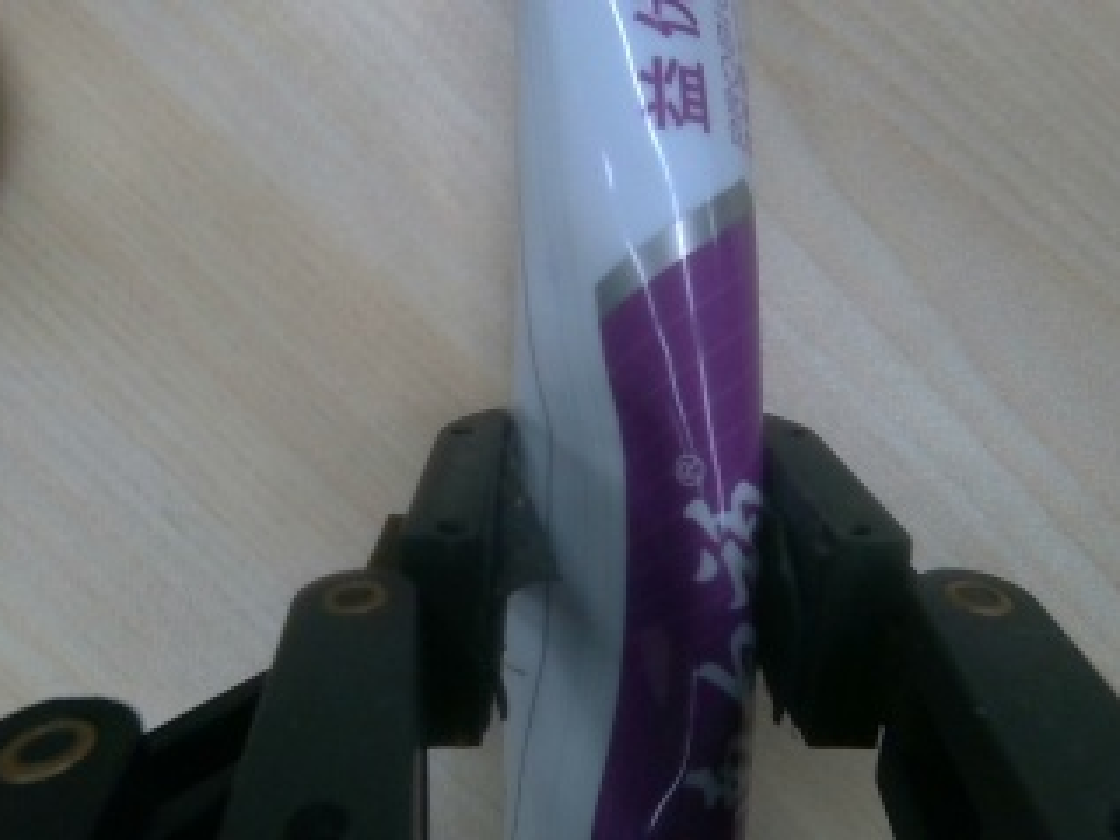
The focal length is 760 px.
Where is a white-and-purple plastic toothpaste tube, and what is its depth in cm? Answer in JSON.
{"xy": [628, 663], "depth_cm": 7.9}
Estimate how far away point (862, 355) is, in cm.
11.3
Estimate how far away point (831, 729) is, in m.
0.072
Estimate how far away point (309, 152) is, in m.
0.116
